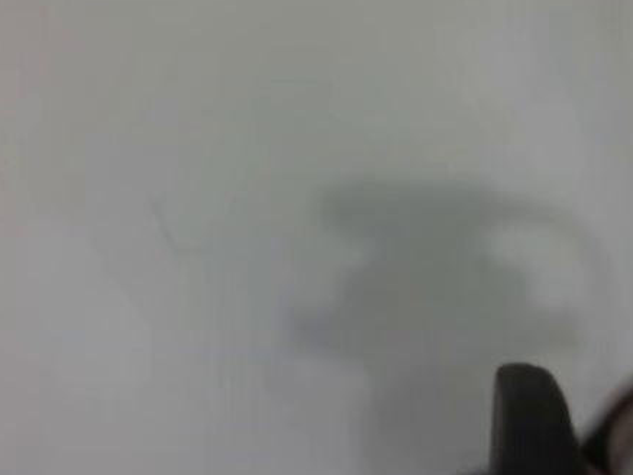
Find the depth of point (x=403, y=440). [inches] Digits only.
21.5
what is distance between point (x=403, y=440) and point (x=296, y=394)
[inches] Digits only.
2.8
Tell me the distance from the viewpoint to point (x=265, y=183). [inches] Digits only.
21.5
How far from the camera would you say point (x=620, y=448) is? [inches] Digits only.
20.4
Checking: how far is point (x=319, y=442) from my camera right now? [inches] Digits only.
21.8
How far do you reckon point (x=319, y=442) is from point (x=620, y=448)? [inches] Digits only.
7.1
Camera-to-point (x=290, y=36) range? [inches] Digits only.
21.1
